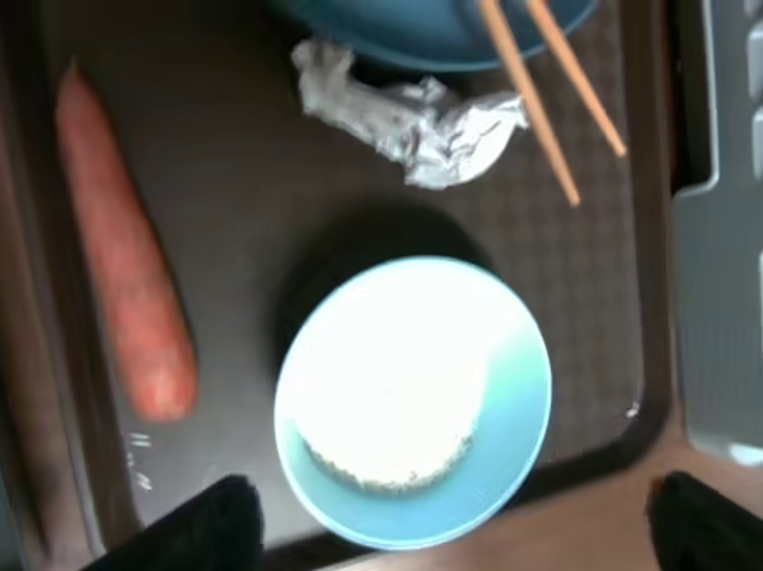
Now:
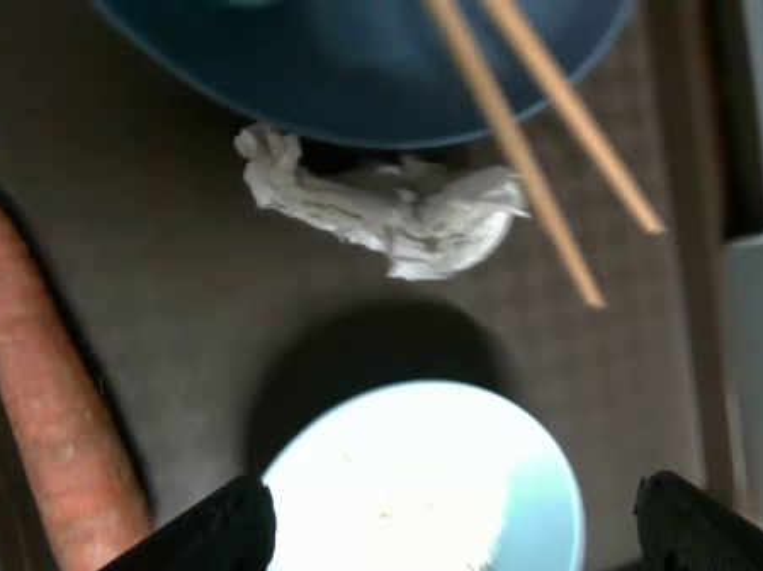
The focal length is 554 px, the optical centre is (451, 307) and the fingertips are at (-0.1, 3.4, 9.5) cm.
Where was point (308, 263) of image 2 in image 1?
[336, 169]
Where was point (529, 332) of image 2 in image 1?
[511, 250]
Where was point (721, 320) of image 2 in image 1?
[666, 256]
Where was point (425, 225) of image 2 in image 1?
[442, 136]
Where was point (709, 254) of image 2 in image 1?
[662, 200]
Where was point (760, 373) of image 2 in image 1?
[695, 301]
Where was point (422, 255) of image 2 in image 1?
[439, 160]
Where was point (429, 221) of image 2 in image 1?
[446, 132]
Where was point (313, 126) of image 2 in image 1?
[364, 37]
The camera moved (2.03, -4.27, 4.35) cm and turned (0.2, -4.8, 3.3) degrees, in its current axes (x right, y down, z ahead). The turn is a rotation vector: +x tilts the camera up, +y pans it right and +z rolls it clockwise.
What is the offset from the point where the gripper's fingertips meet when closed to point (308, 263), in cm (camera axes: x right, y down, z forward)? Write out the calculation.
Same point in image 1: (336, 169)
Lens distortion: small
Without the rotation = (336, 169) rotated by (-0.2, 4.8, -3.3) degrees = (376, 178)
Parallax in y = 178 - 263 = -85 px
Pixels from centre = 178 - 307 = -129 px
Depth = (focal length * move down - pixels from centre * move ahead) / parallax = (554 * (-4.27) - (-129) * 4.35) / (-85) = (-2365.58 - (-561.15)) / (-85) = -1804.43 / (-85) = 21.2 cm
Right of the camera = (x - centre x) * depth / focal length = (308 - 451) * 21.2 / 554 = -5.5 cm
Down from the camera = (y - centre y) * depth / focal length = (263 - 307) * 21.2 / 554 = -1.7 cm
From the fingertips = (right, down, depth) - fingertips = (-5.5, -1.7, 21.2) - (-0.1, 3.4, 9.5) = (-5.4, -5.1, 11.7) cm
Between the fingers? no
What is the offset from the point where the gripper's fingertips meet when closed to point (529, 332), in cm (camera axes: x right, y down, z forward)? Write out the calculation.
Same point in image 1: (511, 250)
Lens distortion: small
Without the rotation = (511, 250) rotated by (-0.2, 4.8, -3.3) degrees = (555, 247)
Parallax in y = 247 - 332 = -85 px
Pixels from centre = 247 - 307 = -60 px
Depth = (focal length * move down - pixels from centre * move ahead) / parallax = (554 * (-4.27) - (-60) * 4.35) / (-85) = (-2365.58 - (-261)) / (-85) = -2104.58 / (-85) = 24.8 cm
Right of the camera = (x - centre x) * depth / focal length = (529 - 451) * 24.8 / 554 = 3.5 cm
Down from the camera = (y - centre y) * depth / focal length = (332 - 307) * 24.8 / 554 = 1.1 cm
From the fingertips = (right, down, depth) - fingertips = (3.5, 1.1, 24.8) - (-0.1, 3.4, 9.5) = (3.6, -2.3, 15.3) cm
Between the fingers? no
